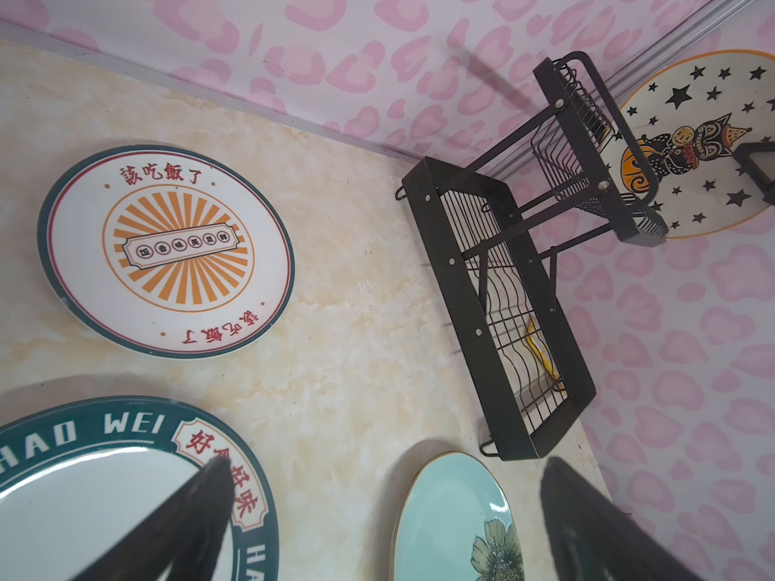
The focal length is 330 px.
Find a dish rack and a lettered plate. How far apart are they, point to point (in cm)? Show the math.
Dish rack: at (533, 384), depth ≈ 56.6 cm
Lettered plate: at (165, 249), depth ≈ 26.9 cm
Offset in the image plane ≈ 47.8 cm
Depth offset = 56.6 − 26.9 = 29.7 cm
Distance = √(offset in the image plane² + depth offset²) = √(47.8² + 29.7²) = 56.3 cm
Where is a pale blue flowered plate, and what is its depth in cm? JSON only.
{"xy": [456, 541], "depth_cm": 35.4}
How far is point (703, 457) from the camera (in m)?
0.58
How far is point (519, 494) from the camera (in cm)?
45.4
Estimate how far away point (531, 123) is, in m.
0.36
